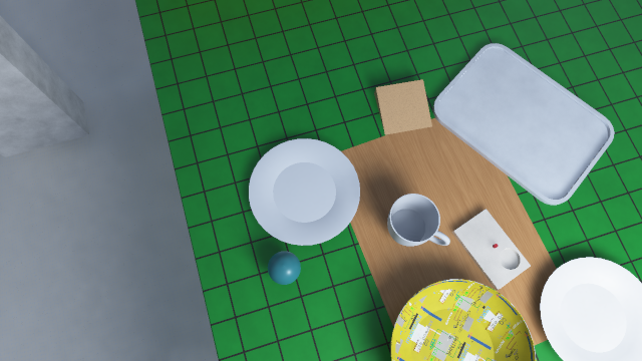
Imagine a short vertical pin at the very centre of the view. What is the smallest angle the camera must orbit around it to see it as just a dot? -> approximately 18°
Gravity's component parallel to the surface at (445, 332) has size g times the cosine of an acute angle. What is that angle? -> approximately 90°
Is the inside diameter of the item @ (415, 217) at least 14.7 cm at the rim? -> no
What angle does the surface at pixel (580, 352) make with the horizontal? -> approximately 22°
